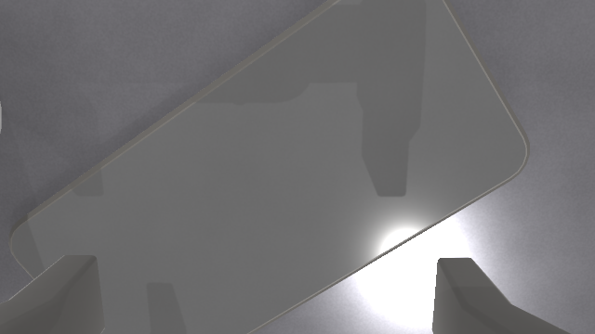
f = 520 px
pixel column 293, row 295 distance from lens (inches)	6.7
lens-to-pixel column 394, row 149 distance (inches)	6.1
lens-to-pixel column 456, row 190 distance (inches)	6.2
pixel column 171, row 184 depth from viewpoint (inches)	6.2
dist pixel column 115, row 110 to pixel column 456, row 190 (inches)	4.2
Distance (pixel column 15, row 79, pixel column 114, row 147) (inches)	1.4
